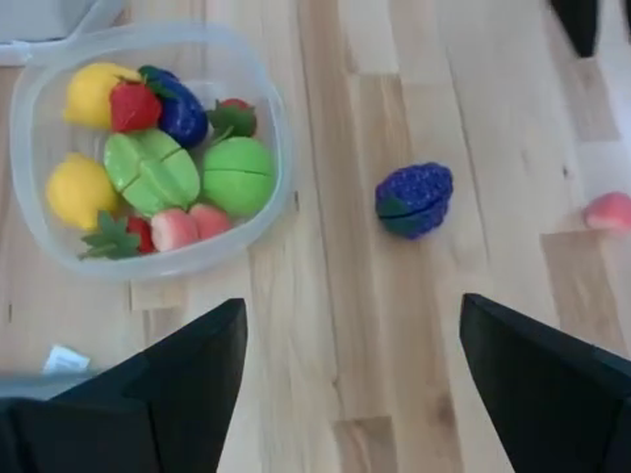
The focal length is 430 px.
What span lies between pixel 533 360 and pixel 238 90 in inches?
12.44

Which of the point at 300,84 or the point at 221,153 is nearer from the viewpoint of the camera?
the point at 221,153

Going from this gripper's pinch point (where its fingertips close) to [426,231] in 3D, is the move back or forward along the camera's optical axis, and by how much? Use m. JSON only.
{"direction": "forward", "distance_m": 0.180}

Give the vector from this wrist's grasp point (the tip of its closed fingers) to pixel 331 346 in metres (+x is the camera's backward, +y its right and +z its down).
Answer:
(-0.183, 0.002, 0.055)

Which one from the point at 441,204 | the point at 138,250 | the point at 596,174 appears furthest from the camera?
the point at 596,174

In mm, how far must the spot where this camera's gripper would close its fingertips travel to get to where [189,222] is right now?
180

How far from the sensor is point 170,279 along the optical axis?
0.296m

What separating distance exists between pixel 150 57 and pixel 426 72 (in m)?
0.226

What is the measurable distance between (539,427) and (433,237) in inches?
9.89

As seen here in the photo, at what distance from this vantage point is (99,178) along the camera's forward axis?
271 millimetres

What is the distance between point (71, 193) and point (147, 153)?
0.053 metres

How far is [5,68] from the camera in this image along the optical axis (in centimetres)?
33.1

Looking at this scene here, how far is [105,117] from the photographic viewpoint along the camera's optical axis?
0.948 ft

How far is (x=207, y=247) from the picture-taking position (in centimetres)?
25.8

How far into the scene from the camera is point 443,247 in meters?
0.316

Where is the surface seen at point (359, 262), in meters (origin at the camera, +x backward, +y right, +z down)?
(-0.309, 0.032, 0.019)

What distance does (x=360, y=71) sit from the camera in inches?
13.88

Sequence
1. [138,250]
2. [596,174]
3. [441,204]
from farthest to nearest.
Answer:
[596,174]
[441,204]
[138,250]

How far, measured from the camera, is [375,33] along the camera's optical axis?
36.4 cm

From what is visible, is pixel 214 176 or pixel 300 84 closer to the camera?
pixel 214 176

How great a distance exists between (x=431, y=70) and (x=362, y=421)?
11.07 inches

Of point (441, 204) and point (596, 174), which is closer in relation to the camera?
point (441, 204)

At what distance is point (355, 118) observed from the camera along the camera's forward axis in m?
0.340

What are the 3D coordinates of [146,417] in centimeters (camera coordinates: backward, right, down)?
(-5.7, -2.3, 2.5)

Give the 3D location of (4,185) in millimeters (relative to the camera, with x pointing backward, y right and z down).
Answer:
(-305, -227, -37)

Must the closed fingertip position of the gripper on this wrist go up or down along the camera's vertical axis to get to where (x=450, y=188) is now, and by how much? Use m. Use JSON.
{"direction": "up", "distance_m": 0.053}

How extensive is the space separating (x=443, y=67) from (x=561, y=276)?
19.3cm
